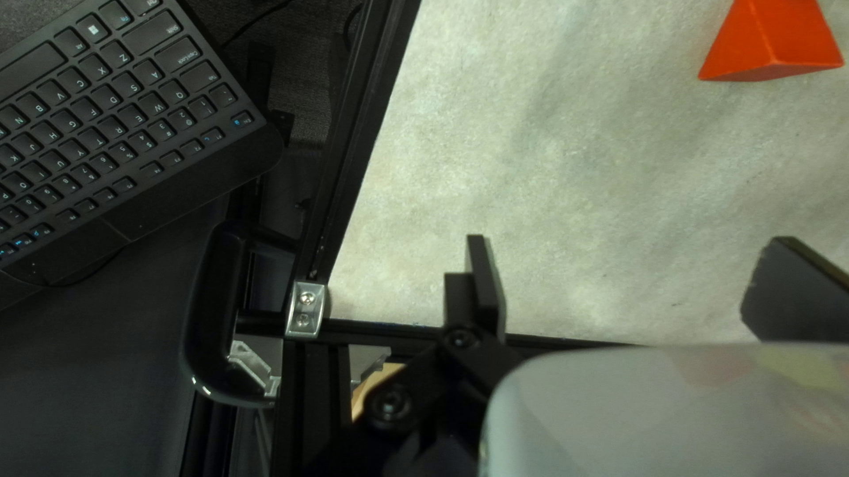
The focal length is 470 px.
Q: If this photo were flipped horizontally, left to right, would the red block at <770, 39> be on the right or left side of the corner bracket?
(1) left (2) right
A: 1
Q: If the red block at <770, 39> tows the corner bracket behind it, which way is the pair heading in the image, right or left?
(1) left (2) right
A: 2
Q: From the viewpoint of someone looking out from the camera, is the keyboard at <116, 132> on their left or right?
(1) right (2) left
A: 2
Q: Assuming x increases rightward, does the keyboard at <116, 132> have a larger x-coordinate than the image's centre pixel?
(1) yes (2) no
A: 2
